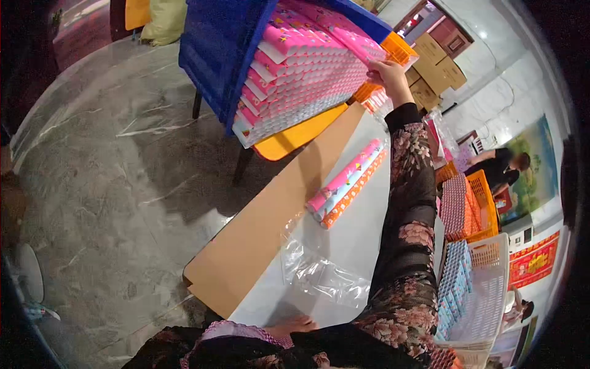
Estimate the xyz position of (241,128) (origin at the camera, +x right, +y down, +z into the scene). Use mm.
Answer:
(-119, -142, 472)

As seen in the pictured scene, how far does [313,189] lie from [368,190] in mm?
198

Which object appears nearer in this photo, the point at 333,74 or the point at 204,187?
the point at 333,74

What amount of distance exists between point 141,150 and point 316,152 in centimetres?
89.2

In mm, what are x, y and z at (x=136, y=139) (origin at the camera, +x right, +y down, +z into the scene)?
(-838, -244, 791)

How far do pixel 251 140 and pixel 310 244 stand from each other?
0.318 metres

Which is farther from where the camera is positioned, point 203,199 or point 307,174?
point 203,199

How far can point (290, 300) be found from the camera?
0.389 meters

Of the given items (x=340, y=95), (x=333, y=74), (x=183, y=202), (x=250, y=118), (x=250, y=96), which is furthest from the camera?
(x=183, y=202)

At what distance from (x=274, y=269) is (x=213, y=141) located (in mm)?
800

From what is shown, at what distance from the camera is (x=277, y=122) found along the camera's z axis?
529 mm

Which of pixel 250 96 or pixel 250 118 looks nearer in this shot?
pixel 250 96

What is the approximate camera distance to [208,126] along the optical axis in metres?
0.978

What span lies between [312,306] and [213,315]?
245 millimetres

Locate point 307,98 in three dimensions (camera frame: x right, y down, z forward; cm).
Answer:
(6.3, -24.9, 52.2)

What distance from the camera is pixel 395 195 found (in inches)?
10.72

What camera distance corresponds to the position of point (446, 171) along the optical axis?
5.206ft

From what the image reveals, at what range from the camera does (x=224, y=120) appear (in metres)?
0.495

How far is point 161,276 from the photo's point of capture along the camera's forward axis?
0.623 metres

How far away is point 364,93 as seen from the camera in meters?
0.822

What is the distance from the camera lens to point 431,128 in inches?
59.29

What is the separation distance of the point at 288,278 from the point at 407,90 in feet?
1.596

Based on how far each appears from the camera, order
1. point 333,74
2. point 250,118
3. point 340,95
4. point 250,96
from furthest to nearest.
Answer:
point 340,95 > point 333,74 > point 250,118 > point 250,96
